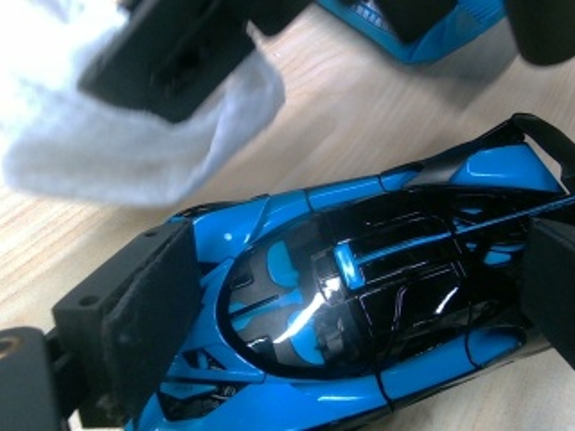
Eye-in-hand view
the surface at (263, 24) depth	8.4 centimetres
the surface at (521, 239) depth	10.0 centimetres
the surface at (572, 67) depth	19.4 centimetres
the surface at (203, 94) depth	9.9 centimetres
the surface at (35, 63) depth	9.4 centimetres
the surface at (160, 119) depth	10.1 centimetres
